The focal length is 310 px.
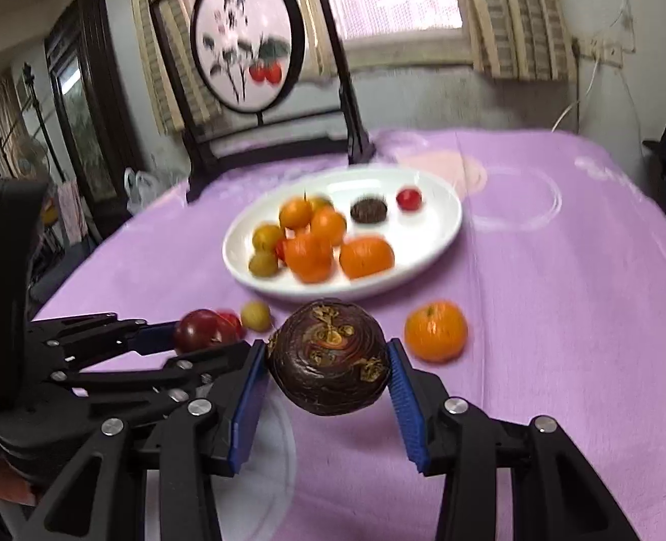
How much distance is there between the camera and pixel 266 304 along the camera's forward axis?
0.915 ft

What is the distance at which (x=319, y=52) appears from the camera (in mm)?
906

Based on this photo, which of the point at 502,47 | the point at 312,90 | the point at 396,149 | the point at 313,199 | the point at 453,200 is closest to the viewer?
the point at 453,200

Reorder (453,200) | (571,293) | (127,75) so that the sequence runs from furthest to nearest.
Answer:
1. (127,75)
2. (453,200)
3. (571,293)

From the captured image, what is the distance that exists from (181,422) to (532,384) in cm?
18.8

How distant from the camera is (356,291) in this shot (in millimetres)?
229

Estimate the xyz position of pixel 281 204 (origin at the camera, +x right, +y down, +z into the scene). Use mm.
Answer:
(-69, -88, 403)

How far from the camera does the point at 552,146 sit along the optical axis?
1.273 feet

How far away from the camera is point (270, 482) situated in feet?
0.500

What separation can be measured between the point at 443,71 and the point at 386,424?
3.444 ft

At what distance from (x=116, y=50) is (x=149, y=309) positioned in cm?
164.7

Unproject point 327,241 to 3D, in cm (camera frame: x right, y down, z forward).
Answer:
(-0.5, -2.5, 27.4)

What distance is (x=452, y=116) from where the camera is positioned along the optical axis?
924 millimetres

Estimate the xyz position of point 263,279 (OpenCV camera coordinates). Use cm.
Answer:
(-6.6, 0.9, 29.4)

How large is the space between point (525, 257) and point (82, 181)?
2.138m

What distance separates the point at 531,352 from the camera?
0.565 feet

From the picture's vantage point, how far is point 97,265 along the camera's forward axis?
42.5 centimetres

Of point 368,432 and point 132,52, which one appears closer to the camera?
point 368,432

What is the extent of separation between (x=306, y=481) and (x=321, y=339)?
10.9 centimetres

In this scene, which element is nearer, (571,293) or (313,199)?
(571,293)

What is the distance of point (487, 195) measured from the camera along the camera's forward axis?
325mm

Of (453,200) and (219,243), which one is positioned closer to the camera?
(453,200)

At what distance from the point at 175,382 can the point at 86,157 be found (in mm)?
1912
